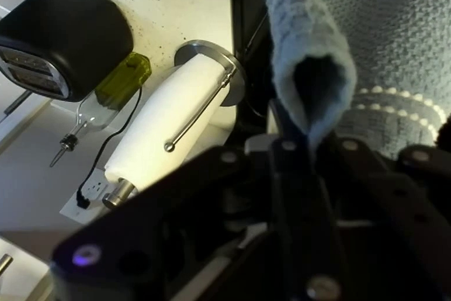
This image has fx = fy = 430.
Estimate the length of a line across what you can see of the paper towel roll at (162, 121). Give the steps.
Actual span ~ 11.5 cm
Edges: (142, 107), (194, 142)
Span in the image = sqrt((194 - 142)**2 + (142 - 107)**2) = 63 px
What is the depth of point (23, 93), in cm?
113.0
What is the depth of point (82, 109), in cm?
87.6
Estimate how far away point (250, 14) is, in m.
0.73
